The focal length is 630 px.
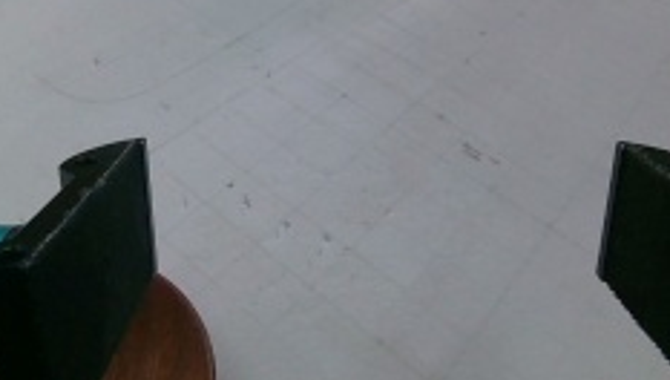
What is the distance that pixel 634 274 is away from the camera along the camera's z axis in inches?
3.86

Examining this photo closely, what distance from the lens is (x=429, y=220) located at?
224 millimetres

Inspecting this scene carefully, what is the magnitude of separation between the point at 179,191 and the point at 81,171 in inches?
5.13

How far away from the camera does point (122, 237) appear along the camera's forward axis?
0.295 ft

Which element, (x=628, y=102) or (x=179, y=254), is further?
(x=628, y=102)

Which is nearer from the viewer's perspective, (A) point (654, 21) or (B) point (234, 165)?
(B) point (234, 165)

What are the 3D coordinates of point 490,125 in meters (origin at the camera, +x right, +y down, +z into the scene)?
(0.064, -0.027, 0.260)

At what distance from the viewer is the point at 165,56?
0.260m

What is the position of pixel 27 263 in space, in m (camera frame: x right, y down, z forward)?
(-0.033, 0.008, 0.066)

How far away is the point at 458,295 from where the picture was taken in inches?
8.11

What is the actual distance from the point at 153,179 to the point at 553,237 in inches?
5.63

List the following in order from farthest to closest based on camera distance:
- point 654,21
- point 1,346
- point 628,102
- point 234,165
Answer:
1. point 654,21
2. point 628,102
3. point 234,165
4. point 1,346

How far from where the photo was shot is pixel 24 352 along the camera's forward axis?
68mm

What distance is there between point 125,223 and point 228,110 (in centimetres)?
15.8

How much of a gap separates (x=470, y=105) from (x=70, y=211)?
214 mm

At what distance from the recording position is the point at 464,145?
0.251 metres

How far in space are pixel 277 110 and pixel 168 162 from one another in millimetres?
50

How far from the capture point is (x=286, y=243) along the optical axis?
0.684 ft

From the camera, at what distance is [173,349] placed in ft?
0.545

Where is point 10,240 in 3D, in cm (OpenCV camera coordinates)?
(-3.7, 0.6, 7.1)

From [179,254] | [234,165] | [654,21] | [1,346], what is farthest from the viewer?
[654,21]

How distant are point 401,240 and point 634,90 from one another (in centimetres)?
15.1
